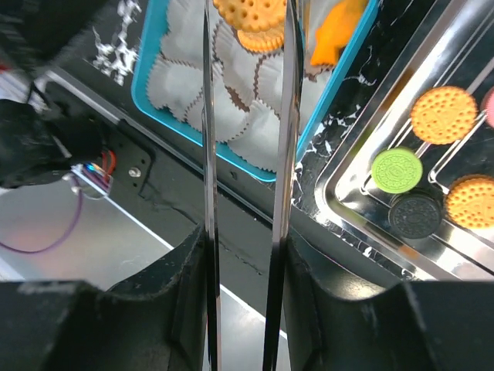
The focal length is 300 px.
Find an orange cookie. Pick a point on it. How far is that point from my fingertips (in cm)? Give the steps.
Where the fingertips would meet: at (246, 228), depth: about 14.9 cm
Orange cookie: at (471, 197), depth: about 26.5 cm
Ahead = object depth - fingertip depth = 26.5 - 14.9 = 11.6 cm
Right of the fingertips: about 19.8 cm
Down from the fingertips: about -1.2 cm
Straight-line distance = sqrt(ahead^2 + right^2 + down^2) = sqrt(11.6^2 + 19.8^2 + (-1.2)^2) = 23.0 cm
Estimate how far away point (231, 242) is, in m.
0.39
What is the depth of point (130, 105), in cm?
40.1
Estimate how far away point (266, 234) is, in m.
0.37
